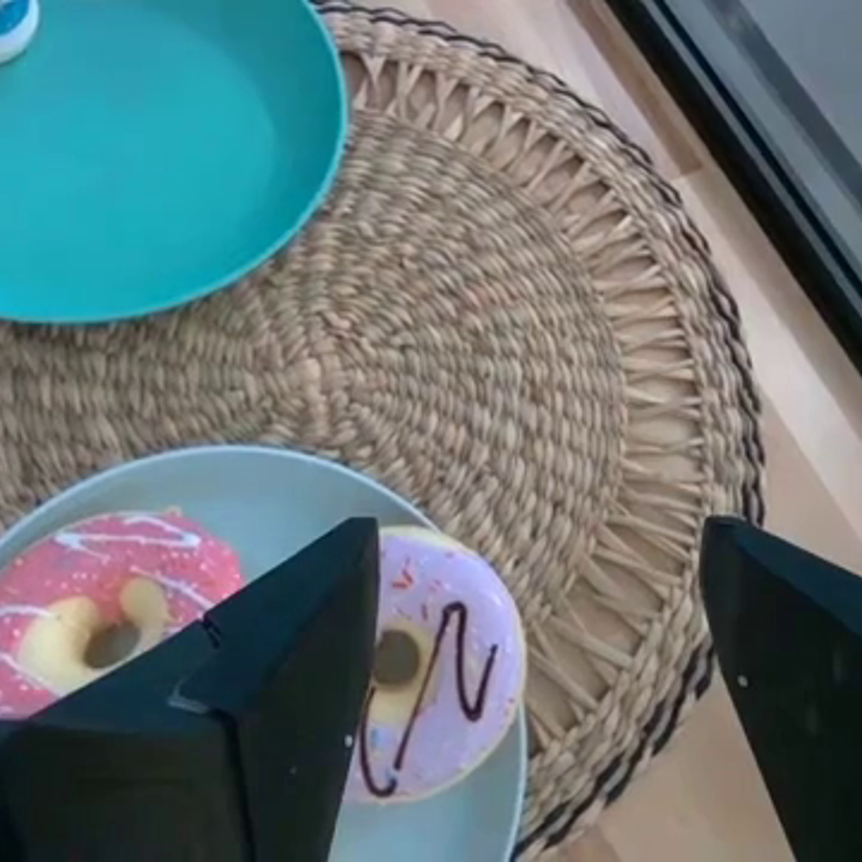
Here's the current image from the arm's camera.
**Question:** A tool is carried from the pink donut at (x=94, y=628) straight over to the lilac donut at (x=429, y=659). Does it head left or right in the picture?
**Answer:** right

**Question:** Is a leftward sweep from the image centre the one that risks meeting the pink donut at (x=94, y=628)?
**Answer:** yes

